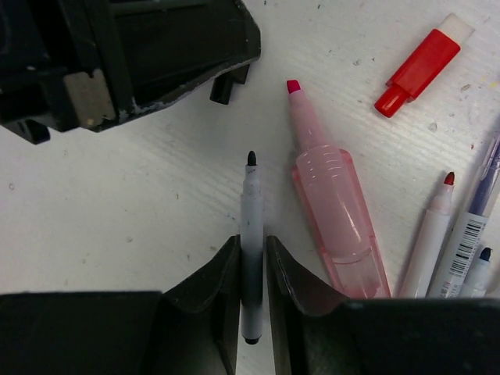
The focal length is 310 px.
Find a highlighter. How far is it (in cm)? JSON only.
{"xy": [323, 173], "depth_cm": 13.1}
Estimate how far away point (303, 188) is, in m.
0.138
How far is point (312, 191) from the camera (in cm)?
13.2
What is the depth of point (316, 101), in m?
0.137
